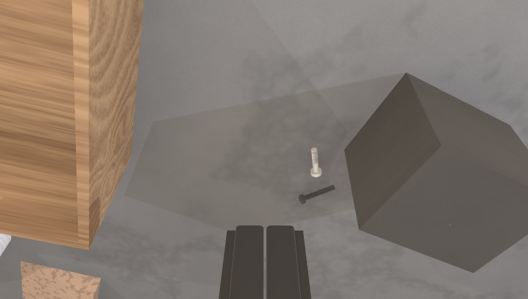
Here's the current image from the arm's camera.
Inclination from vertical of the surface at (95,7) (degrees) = 0°
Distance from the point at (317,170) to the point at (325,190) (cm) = 1.6 cm
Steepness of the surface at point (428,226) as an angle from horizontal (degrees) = 0°
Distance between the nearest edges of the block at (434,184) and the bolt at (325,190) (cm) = 2.1 cm
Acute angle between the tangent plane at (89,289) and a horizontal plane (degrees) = 90°
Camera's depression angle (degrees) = 51°
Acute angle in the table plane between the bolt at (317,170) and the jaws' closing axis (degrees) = 82°
